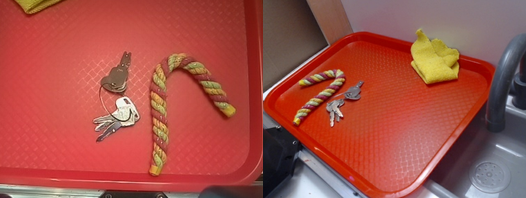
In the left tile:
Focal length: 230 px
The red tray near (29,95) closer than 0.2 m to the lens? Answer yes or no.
no
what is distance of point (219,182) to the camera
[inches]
10.9 in
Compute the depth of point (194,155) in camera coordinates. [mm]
288 mm
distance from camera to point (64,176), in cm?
26.0 cm
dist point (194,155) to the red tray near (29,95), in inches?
8.7 in
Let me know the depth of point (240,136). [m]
0.298 m
